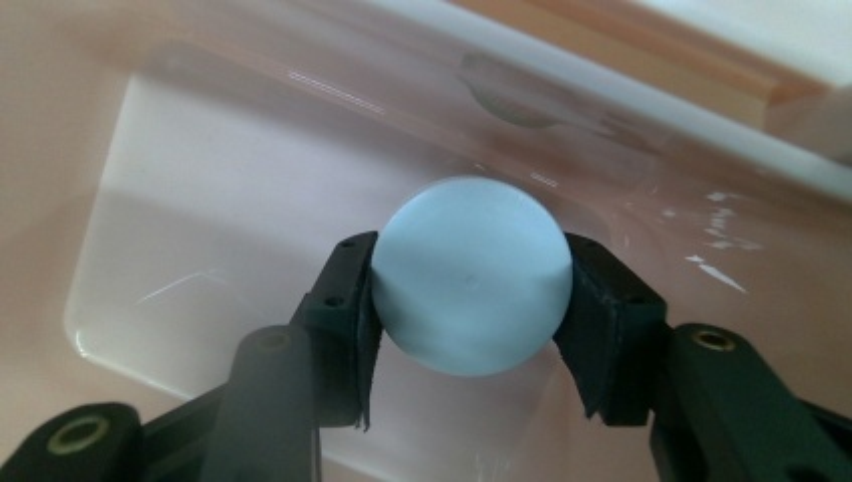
Q: Find the true width of the pale blue ball. Round it.
A: Roughly 4 cm.
